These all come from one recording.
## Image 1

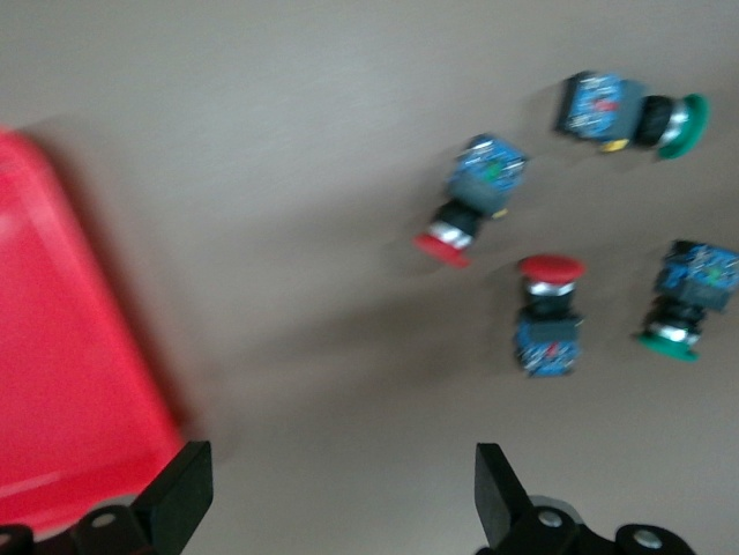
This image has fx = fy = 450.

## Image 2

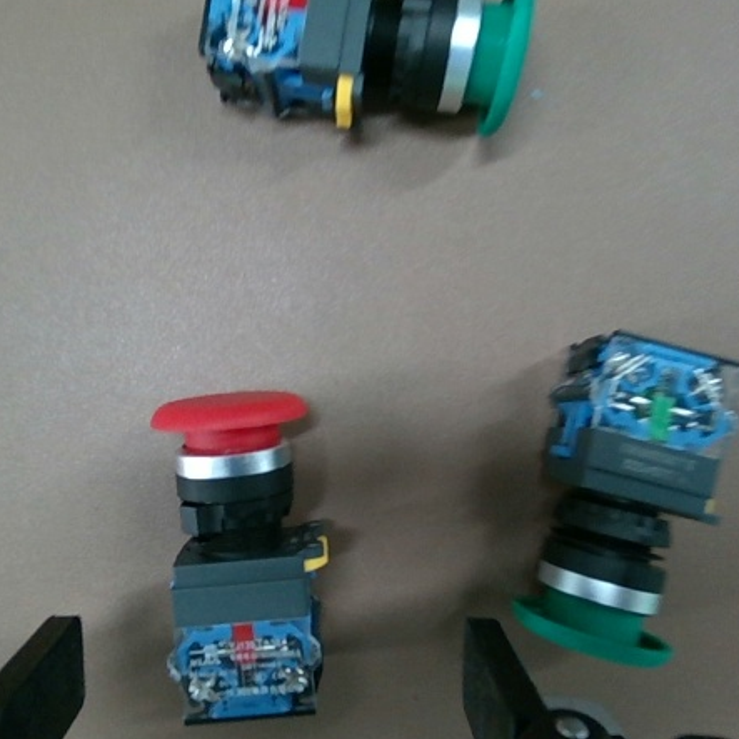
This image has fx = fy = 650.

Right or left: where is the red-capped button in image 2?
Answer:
left
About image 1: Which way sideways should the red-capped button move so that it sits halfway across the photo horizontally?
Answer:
left
